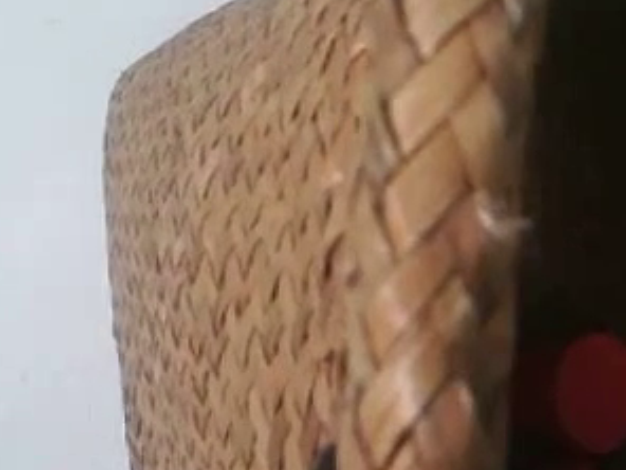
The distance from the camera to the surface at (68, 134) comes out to 551 mm.
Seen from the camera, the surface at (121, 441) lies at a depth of 449 mm.
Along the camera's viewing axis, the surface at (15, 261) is 498 mm out.
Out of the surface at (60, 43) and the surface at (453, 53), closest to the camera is the surface at (453, 53).
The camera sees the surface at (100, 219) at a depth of 522 mm.
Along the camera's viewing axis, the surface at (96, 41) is 598 mm out.
